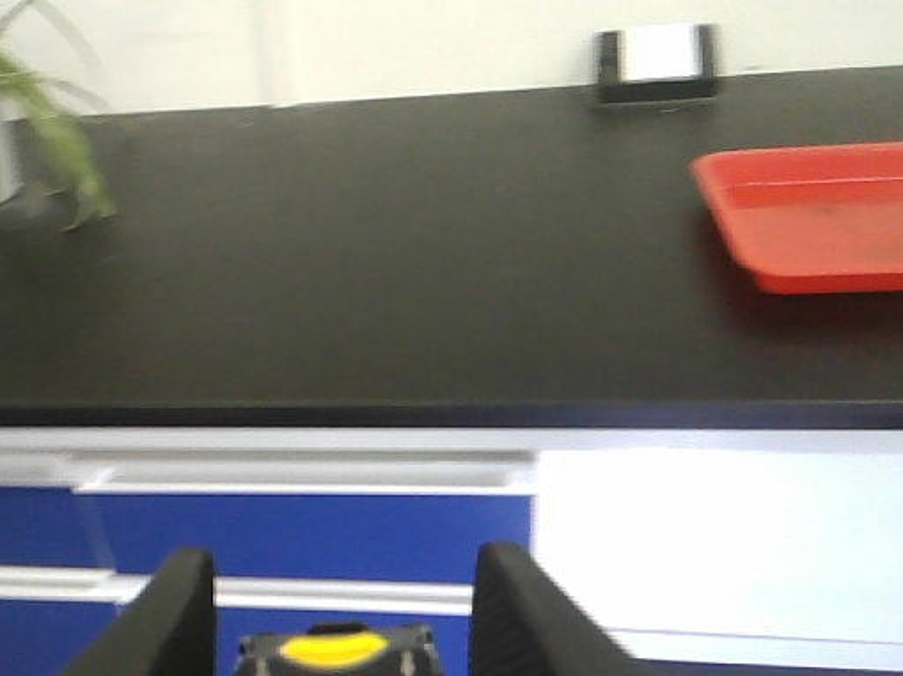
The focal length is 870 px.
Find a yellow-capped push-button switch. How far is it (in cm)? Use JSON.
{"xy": [314, 652], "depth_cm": 11.6}
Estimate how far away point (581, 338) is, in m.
0.630
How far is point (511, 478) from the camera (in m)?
0.631
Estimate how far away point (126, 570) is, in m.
0.820
